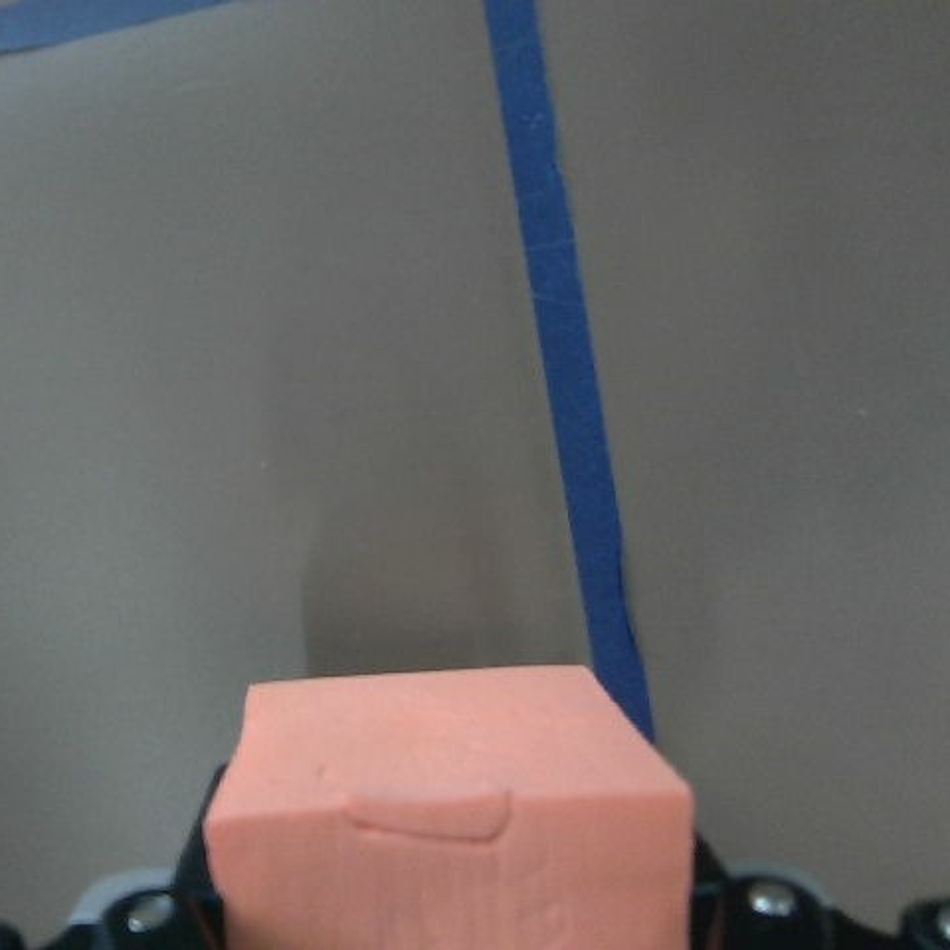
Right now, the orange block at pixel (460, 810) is 0.037 metres from the gripper tips.
